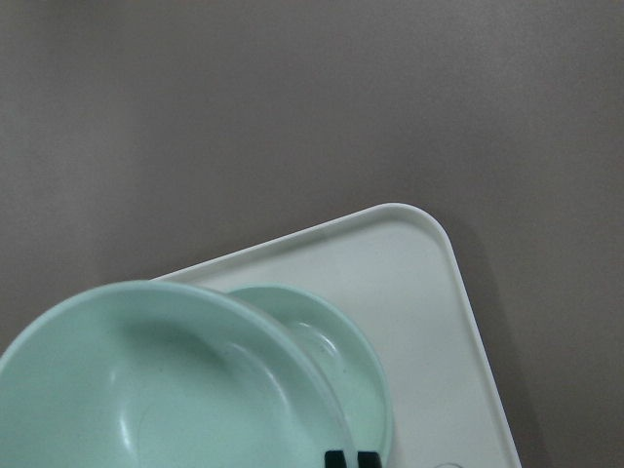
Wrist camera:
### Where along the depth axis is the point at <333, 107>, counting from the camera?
29.3 cm from the camera.

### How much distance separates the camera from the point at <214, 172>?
Its depth is about 31.9 cm.

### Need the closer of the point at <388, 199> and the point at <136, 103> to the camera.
The point at <388, 199> sits closer.

